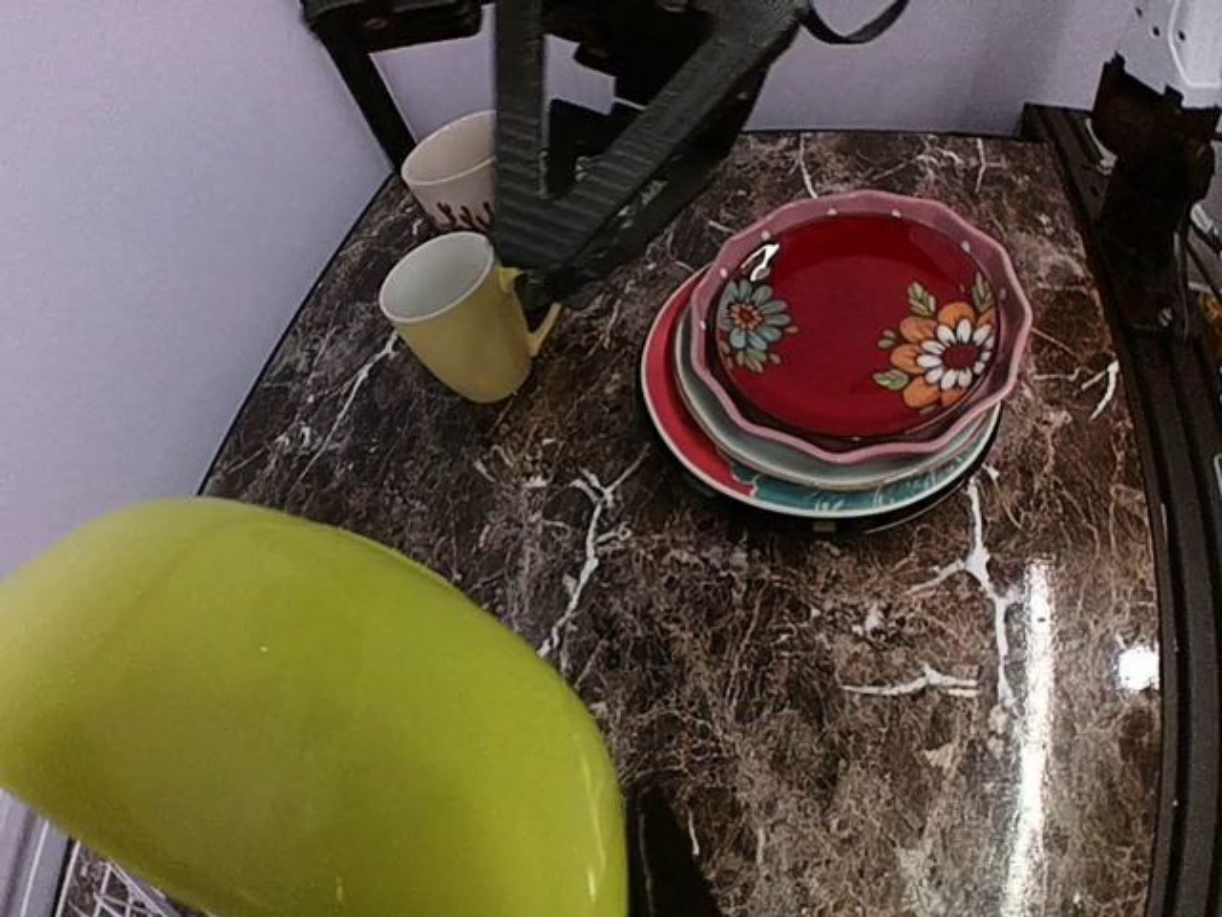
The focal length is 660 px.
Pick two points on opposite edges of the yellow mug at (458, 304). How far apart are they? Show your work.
True size ≈ 11.6 cm
Edge pixels: (407, 256), (530, 370)
Size in the image = √((530 − 407)² + (370 − 256)²) = 168 px
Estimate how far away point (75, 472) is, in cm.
41.6
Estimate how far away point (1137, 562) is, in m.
0.27
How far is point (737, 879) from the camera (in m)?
0.26
